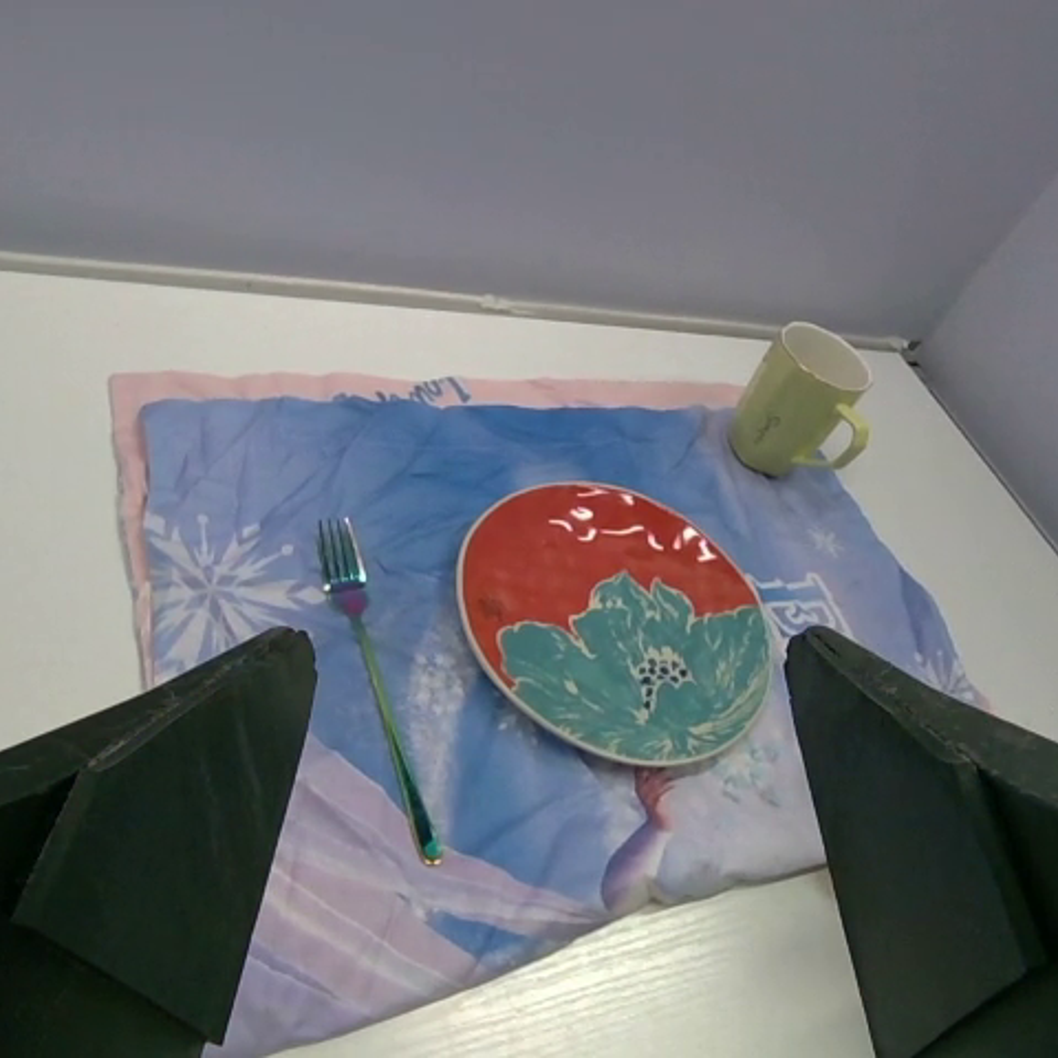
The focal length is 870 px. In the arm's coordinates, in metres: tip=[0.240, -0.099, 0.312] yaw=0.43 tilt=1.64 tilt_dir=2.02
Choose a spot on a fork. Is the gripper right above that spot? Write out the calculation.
Fork: at (344, 574)
Where the gripper would land: (324, 1044)
Gap right in the image ~ -0.035 m (measured in the arm's xy plane; from this camera angle, the point appears right of the landing spot)
Gap up in the image ~ 0.245 m
Image right, in the arm's axes = (cos(yaw), sin(yaw)) = (cos(0.43), sin(0.43)) = (0.909, 0.417)
Image up, in the arm's axes = (-sin(yaw), cos(yaw)) = (-0.417, 0.909)
Move = gap right * image right + gap up * image up = -0.035 * (0.909, 0.417) + 0.245 * (-0.417, 0.909) = (-0.134, 0.208) m
New position = tip + move = (0.240, -0.099) + (-0.134, 0.208) = (0.106, 0.109) m
Length of the move = sqrt((-0.134)**2 + 0.208**2) = 0.247 m
Lined up (within 0.02 m)? 0.247 >= 0.02, so no
